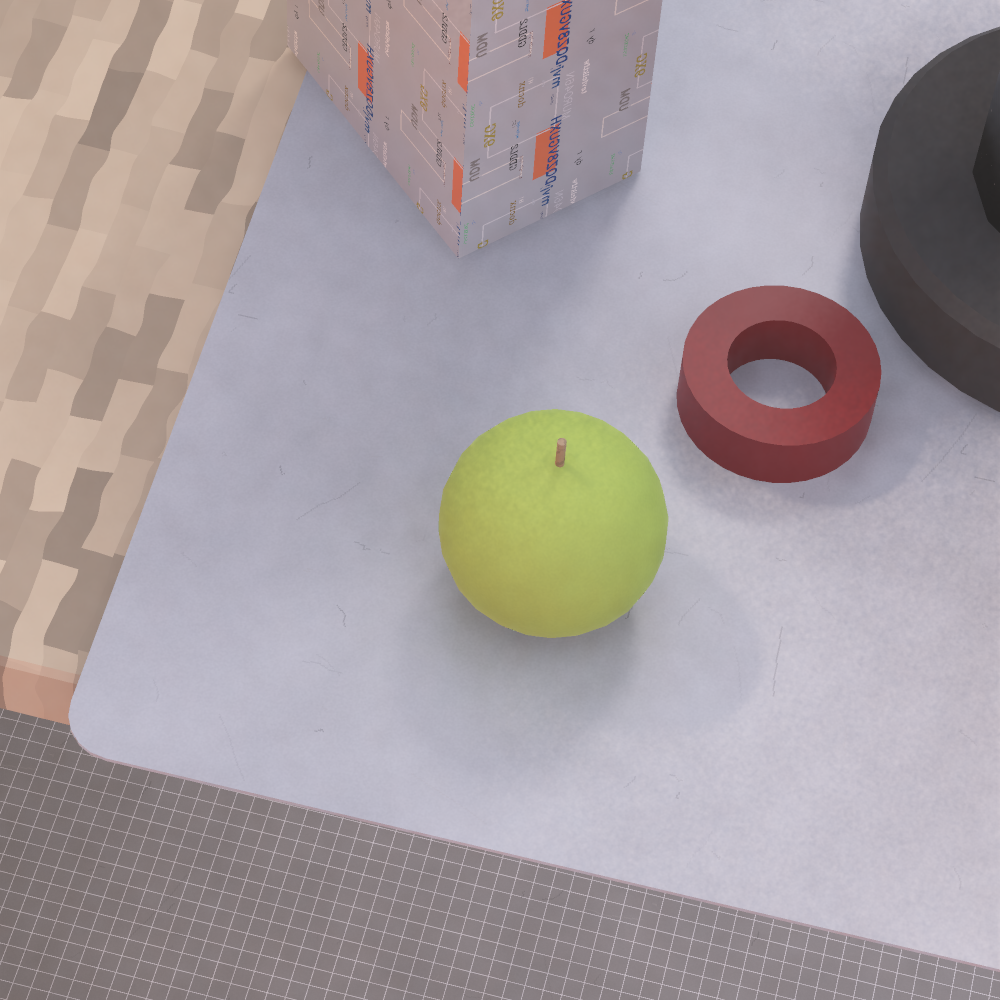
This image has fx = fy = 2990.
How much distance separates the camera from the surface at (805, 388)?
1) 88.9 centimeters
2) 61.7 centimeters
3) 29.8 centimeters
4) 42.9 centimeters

1

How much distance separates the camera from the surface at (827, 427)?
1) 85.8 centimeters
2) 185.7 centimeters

1

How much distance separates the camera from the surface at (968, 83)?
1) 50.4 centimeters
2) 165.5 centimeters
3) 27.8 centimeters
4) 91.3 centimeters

4

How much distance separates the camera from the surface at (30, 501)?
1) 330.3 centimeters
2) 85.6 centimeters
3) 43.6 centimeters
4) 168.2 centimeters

2

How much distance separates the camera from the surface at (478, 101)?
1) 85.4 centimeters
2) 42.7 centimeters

1

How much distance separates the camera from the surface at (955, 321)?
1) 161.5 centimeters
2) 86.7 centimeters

2

